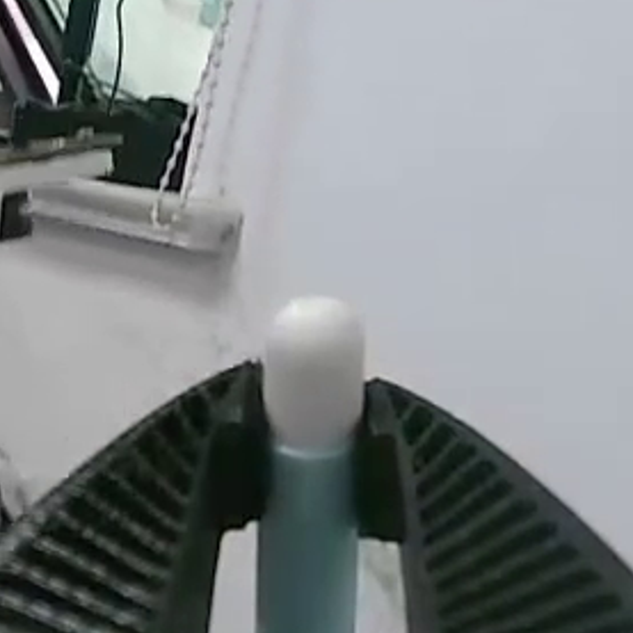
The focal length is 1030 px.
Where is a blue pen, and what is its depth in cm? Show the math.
Pixel: (309, 599)
Edge pixels: (265, 514), (354, 518)
Span in pixels = sqrt((354 - 265)**2 + (518 - 514)**2) = 89 px
True span ~ 1.1 cm
Distance = focal length * true span / span in pixels = 1030 * 1.1 / 89 = 12.7 cm
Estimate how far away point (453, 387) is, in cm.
53.9
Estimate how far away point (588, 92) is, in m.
0.53
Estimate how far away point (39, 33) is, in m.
1.33
